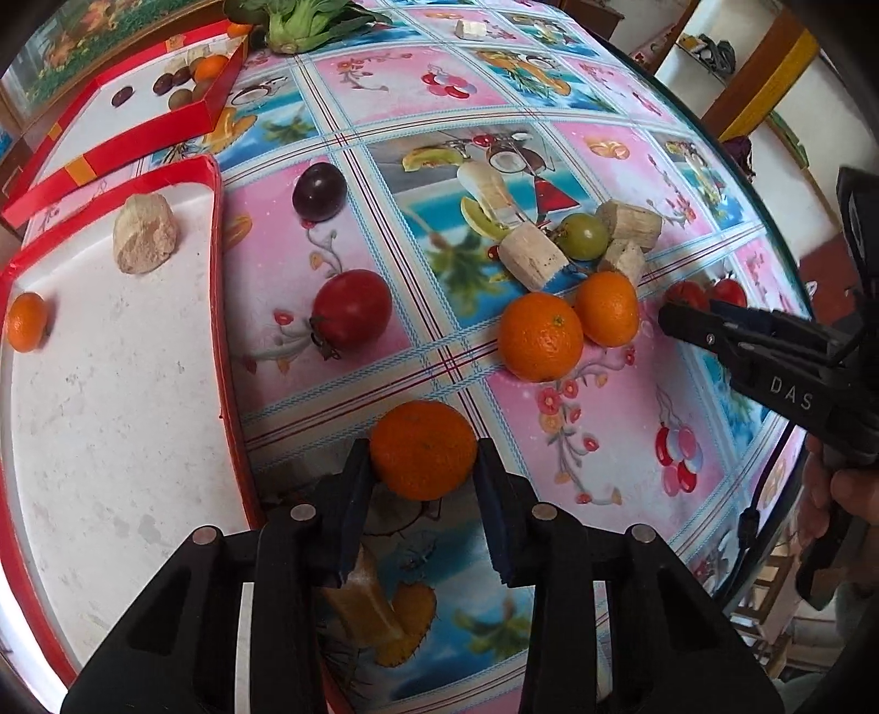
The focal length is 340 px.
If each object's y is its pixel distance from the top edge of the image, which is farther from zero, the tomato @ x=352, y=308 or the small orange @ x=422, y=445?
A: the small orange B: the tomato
A
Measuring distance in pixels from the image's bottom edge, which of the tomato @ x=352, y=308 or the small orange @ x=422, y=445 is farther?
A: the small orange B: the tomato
B
